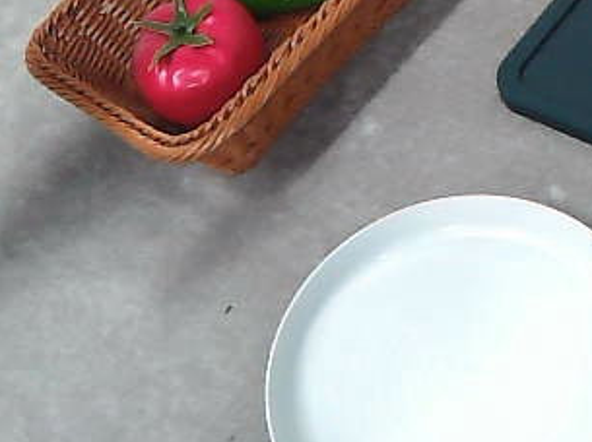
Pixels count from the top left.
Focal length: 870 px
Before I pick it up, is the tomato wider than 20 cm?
no
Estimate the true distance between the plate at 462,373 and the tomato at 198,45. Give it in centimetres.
around 23.1 cm
